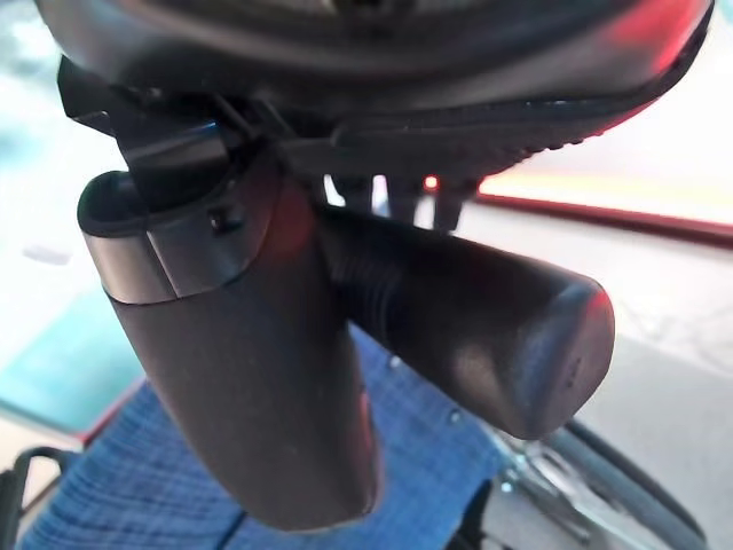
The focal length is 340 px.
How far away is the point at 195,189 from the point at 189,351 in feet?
0.093

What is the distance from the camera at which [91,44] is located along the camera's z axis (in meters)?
0.043

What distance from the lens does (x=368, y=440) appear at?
9.0 centimetres

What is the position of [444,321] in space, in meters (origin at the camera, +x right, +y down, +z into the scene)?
(0.015, 0.006, 0.064)

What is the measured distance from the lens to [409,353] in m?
0.071

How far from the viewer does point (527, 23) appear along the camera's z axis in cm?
4.2

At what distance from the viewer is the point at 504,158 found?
6.3 cm

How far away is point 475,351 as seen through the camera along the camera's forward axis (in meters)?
0.061

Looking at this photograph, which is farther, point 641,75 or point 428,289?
point 428,289

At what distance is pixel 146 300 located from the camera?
57mm

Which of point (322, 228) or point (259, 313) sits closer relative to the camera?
point (259, 313)

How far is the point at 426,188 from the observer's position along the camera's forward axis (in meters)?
0.109

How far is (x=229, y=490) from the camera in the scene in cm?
7.8

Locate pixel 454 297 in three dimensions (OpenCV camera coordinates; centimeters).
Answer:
(1.7, 0.2, 6.4)

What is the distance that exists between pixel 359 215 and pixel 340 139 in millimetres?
28

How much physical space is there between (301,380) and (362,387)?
22 mm

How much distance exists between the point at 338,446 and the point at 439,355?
0.113ft

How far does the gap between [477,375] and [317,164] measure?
4.9 cm

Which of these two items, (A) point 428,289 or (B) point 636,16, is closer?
(B) point 636,16

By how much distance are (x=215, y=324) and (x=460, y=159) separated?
53 millimetres

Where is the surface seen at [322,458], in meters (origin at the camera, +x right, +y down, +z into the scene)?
(-0.010, 0.039, 0.079)
